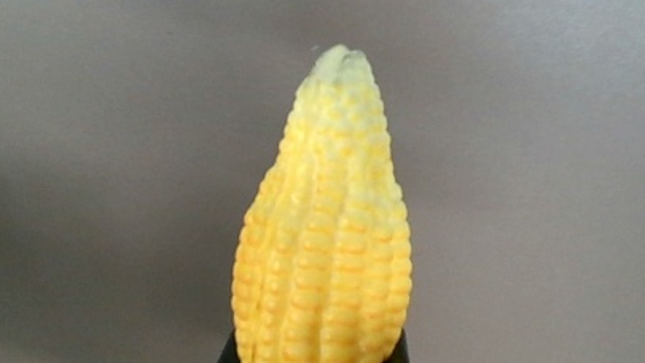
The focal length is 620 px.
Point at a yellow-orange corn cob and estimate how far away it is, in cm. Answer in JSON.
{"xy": [320, 288], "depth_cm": 13.6}
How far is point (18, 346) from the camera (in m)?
0.396
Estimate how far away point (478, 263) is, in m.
0.330
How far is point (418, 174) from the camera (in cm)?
32.4
